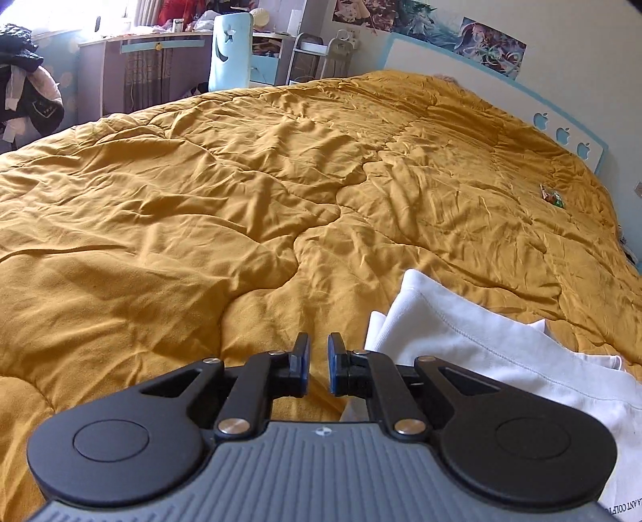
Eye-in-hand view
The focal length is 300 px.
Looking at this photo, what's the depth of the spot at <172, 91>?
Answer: About 2.037 m.
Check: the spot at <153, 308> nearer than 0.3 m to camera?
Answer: Yes.
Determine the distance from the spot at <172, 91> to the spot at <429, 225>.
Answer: About 2.659 m.
